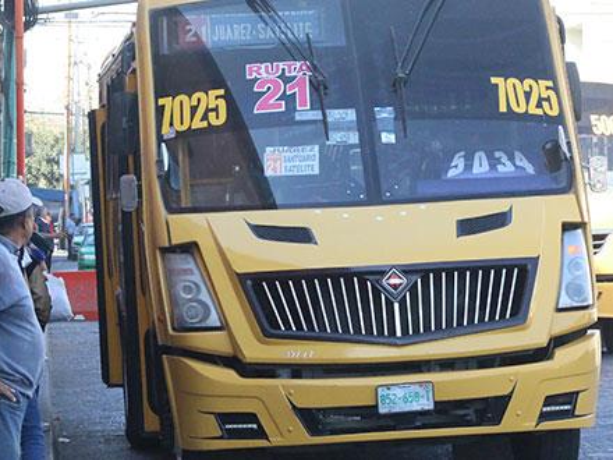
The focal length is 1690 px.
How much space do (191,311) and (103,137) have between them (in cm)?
328

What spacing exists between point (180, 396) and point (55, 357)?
10.7 meters

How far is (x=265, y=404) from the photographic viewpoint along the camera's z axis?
8333 mm

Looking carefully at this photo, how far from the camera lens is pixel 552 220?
28.7 ft

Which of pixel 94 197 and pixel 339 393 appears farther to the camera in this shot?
pixel 94 197

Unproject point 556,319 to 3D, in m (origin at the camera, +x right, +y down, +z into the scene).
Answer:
(1.27, 0.46, 8.59)

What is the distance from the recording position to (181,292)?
8.56 m

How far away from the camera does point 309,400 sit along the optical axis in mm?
8308

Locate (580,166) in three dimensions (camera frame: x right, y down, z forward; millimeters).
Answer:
(1475, -342, 9128)

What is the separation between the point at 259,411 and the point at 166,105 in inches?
71.3

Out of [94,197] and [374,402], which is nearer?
[374,402]

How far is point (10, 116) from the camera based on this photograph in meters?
31.1

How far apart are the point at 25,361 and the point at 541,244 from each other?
2.90 m

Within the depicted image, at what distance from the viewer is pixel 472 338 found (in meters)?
8.43

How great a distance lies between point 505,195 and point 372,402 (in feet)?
4.49

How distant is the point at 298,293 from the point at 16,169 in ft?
68.5

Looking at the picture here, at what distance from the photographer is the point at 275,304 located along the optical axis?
8421 mm

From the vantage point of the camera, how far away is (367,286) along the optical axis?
27.6 feet

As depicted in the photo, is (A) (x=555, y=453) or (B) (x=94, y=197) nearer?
(A) (x=555, y=453)

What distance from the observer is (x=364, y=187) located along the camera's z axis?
8839 millimetres

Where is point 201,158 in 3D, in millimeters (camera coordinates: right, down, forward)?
(-558, -381, 8934)
